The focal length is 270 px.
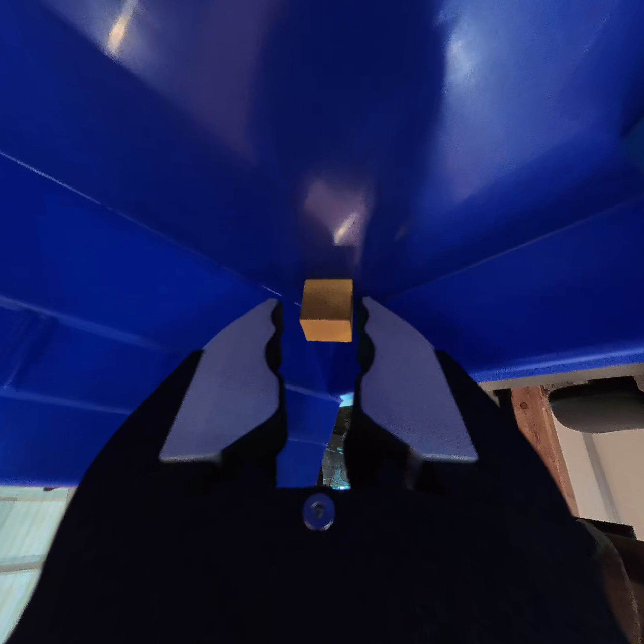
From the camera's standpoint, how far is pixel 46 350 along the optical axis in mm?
94

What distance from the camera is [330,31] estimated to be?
0.206 feet

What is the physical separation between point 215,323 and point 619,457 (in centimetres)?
271.4

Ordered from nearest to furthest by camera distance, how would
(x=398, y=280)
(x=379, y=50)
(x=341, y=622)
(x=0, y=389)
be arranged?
(x=341, y=622) → (x=379, y=50) → (x=0, y=389) → (x=398, y=280)

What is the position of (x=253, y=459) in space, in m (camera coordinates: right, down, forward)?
(-0.017, 0.034, 0.069)

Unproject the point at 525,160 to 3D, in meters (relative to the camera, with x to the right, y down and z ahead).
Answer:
(0.062, -0.049, 0.083)

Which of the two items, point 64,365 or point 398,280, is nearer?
point 64,365

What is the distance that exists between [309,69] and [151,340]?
110 millimetres

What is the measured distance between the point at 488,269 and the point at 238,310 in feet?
0.397

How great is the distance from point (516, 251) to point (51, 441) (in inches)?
7.23

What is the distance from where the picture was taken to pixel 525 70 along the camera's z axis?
0.214ft

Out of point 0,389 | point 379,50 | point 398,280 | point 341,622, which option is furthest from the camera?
point 398,280

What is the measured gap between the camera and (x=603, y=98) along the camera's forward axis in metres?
0.068

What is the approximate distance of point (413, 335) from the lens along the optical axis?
3.93 inches

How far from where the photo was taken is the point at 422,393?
77mm

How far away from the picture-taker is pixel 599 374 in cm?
22.3

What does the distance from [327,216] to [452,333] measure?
75 millimetres

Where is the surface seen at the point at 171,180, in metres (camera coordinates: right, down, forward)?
(-0.056, -0.053, 0.102)

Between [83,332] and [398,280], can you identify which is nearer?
[83,332]

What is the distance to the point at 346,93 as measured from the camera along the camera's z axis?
73 millimetres

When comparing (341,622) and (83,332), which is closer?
(341,622)

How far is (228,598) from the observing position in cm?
4.0

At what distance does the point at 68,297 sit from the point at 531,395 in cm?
192.6
